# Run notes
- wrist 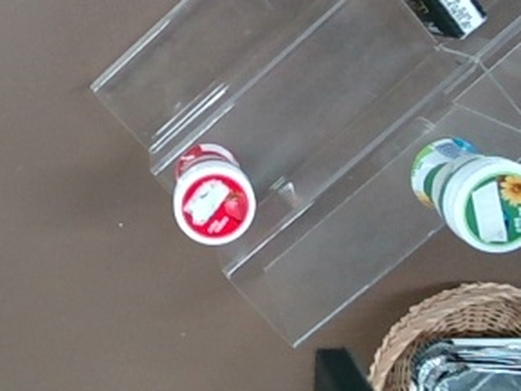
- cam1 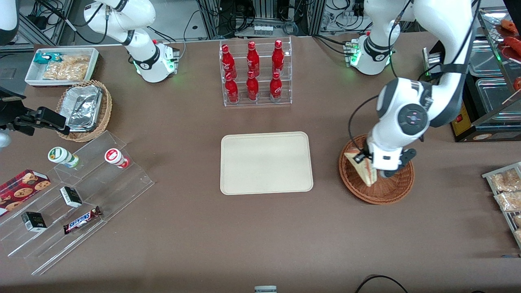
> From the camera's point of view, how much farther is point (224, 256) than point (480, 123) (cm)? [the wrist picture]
9.9 centimetres
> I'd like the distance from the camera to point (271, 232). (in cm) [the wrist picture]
59.1 centimetres
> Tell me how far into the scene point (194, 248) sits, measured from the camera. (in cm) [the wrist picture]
65.5 centimetres
